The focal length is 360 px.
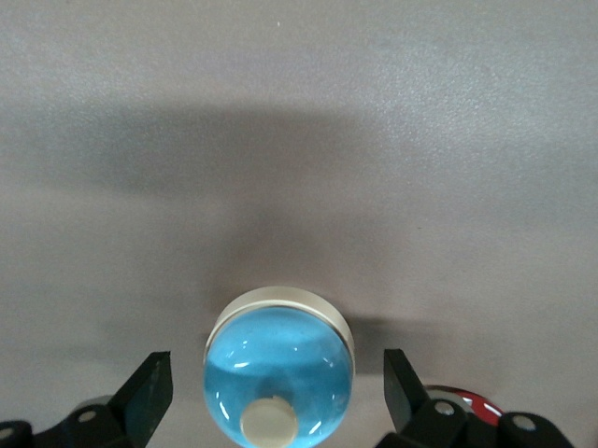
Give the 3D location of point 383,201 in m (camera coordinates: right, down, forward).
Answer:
(0.032, -0.010, 0.142)

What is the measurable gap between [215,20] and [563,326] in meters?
0.184

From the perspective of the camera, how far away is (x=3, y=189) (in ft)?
0.487

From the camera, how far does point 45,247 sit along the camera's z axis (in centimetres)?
15.4

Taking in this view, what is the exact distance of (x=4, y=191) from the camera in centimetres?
14.9

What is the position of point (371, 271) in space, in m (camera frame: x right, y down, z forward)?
(0.029, 0.019, 0.149)

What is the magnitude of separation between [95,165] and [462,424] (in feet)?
0.511

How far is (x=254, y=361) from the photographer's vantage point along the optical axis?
0.410 feet

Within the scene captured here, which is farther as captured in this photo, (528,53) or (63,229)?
(63,229)

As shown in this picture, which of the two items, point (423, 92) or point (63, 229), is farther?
point (63, 229)

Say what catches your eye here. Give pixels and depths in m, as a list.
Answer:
- blue bell (278,368): 0.124 m

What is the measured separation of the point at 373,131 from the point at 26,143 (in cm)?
13.7

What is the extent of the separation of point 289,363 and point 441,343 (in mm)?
72

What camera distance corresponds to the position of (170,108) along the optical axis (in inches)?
5.39

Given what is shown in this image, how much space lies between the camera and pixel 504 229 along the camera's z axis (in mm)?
142

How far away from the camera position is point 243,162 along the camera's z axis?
141 millimetres

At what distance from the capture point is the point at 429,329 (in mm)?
155

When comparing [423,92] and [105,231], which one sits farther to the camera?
[105,231]
